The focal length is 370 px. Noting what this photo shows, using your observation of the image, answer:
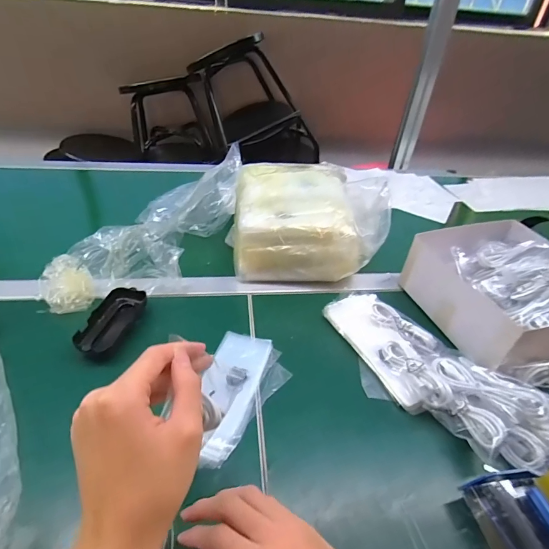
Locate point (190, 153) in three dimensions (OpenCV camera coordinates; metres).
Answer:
(-0.357, -0.514, 1.552)

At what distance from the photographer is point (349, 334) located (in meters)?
0.496

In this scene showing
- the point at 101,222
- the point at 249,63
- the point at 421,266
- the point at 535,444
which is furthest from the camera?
the point at 101,222

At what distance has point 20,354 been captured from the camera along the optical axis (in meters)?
0.430

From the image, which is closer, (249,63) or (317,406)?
(317,406)

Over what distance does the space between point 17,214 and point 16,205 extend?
5.7 cm

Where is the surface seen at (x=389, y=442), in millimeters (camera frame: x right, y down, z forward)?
(125, 183, 399)

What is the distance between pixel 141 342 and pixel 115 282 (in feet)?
0.354

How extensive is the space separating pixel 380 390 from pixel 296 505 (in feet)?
0.542

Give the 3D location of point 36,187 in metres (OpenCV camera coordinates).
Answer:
(-1.374, -0.504, 2.110)

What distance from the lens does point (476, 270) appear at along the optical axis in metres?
0.563

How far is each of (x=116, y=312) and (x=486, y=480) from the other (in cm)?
46.1

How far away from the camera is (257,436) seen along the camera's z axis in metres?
0.392

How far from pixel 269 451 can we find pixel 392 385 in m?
0.166

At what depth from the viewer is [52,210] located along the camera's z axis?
7.326ft

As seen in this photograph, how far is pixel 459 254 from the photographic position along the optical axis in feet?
1.932

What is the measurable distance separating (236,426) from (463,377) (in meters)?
0.264

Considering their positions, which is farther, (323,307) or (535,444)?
(323,307)

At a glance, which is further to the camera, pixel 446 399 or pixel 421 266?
pixel 421 266

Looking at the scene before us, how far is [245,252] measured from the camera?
551 millimetres

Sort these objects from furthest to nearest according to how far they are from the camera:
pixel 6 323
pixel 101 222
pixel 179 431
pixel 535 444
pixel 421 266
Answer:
1. pixel 101 222
2. pixel 421 266
3. pixel 6 323
4. pixel 535 444
5. pixel 179 431

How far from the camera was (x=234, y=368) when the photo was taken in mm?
452

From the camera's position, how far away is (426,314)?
0.553 m
